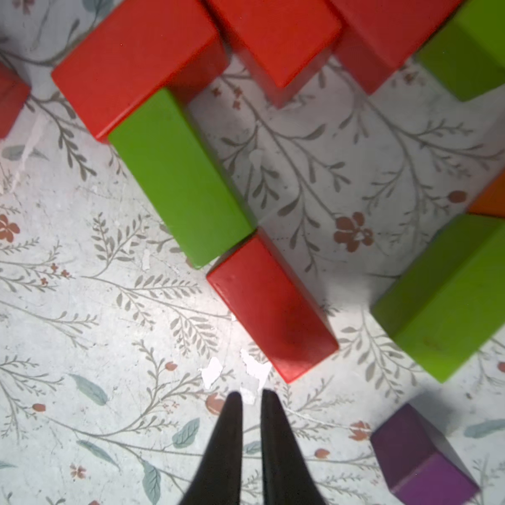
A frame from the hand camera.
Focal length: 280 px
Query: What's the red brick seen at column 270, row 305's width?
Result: Roughly 28 millimetres.
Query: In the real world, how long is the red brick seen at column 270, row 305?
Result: Roughly 57 millimetres.
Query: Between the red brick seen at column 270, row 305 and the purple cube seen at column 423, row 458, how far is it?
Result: Roughly 96 millimetres in a straight line.
